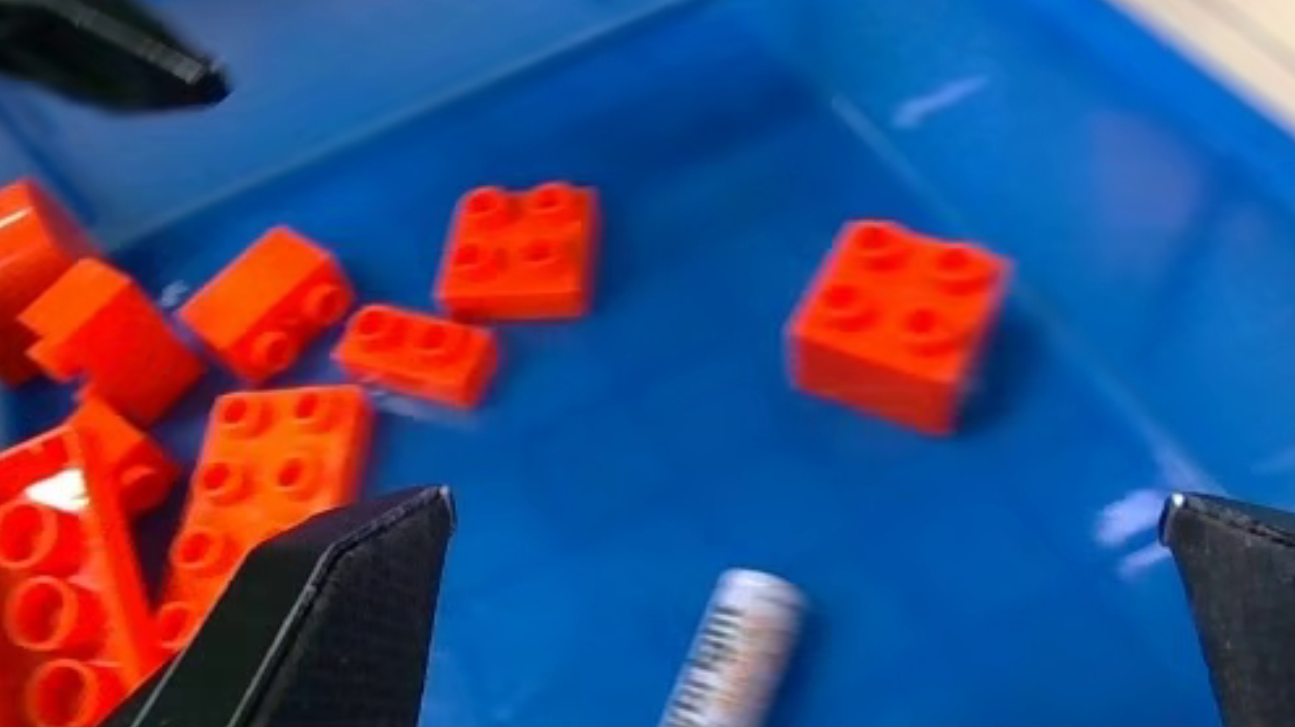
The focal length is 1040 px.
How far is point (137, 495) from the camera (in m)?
0.21
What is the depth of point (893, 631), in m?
0.18
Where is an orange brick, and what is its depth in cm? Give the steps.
Position in the image: (888, 328)
Opposite edges: (860, 410), (923, 235)
Apparent span = √((923 − 860)² + (410 − 235)²) = 186 px
True span ≈ 3.6 cm
Depth = focal length × true span / apparent span = 1040 × 3.6 / 186 = 20.1 cm
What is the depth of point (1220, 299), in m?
0.17
